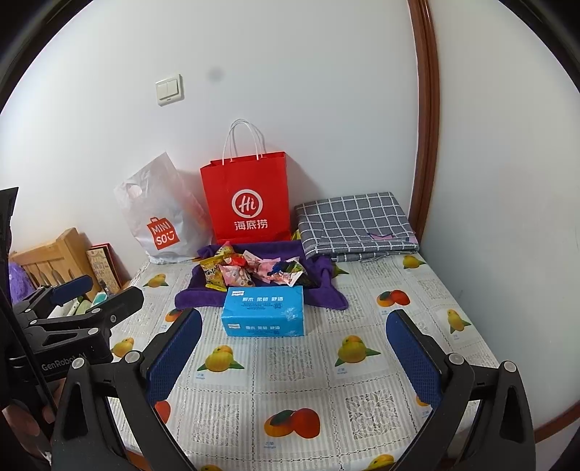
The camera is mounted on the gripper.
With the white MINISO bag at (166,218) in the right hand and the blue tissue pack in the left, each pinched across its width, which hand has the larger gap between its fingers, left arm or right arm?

right arm

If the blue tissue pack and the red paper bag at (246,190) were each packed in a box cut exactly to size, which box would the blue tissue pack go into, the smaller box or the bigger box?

the smaller box

